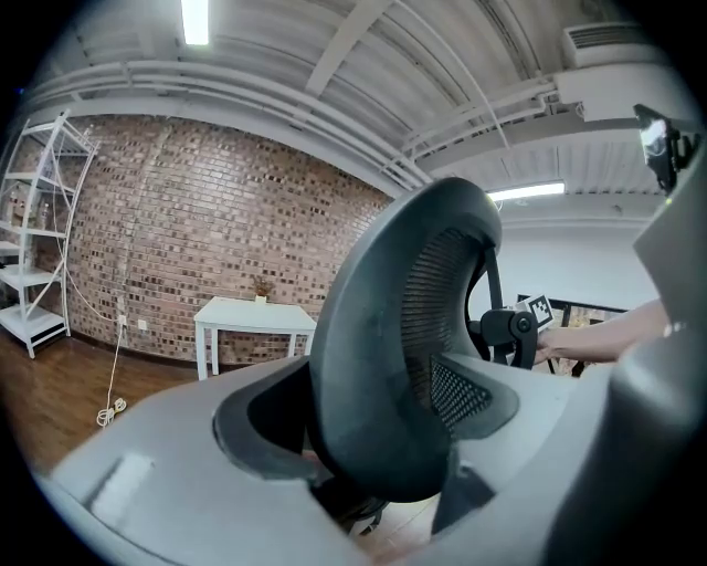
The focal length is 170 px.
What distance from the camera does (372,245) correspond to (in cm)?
6.6

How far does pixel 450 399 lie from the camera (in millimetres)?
60

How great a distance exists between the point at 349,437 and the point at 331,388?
0.083 ft

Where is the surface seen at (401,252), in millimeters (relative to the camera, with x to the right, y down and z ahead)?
(20, -13, 71)

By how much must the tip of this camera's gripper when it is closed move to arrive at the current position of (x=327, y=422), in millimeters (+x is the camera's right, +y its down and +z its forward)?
(-20, 5, -54)

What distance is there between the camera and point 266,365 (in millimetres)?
63

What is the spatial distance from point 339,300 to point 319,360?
1.01 inches

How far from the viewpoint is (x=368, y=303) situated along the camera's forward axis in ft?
0.219

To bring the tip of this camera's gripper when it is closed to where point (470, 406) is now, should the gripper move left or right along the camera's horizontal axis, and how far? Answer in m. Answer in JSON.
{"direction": "right", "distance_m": 0.036}

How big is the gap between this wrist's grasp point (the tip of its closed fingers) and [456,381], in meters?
0.064

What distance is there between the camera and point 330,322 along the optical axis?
0.062 m

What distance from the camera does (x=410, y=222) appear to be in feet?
0.231

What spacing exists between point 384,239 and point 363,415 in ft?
0.251

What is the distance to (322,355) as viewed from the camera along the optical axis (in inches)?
2.42

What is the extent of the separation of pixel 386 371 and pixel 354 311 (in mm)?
33

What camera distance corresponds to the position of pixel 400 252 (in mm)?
71

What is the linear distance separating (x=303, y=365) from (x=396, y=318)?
4.6 centimetres

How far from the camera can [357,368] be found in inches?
2.51

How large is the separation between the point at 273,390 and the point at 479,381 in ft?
0.246

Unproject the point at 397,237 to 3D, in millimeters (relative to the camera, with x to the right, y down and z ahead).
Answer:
(17, -19, 69)

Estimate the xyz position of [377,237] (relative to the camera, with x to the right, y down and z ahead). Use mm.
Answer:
(8, -18, 66)
